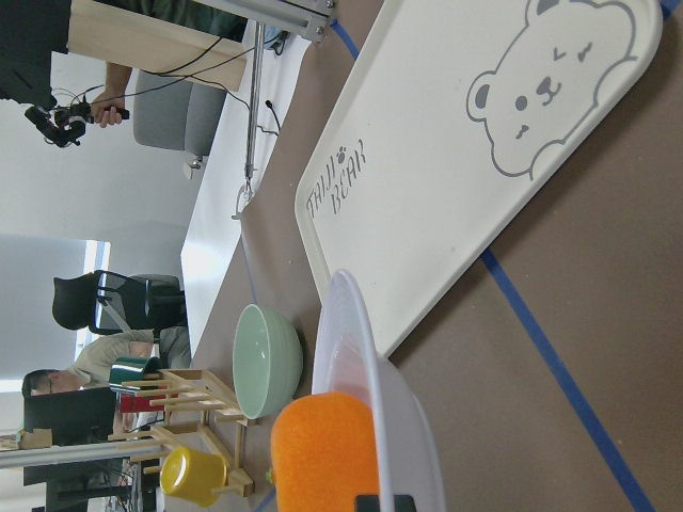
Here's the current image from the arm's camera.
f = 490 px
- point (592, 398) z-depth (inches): 10.6
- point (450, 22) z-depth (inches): 15.4
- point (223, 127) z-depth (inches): 43.0
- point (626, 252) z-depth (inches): 10.2
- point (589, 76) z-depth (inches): 11.0
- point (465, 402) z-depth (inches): 13.9
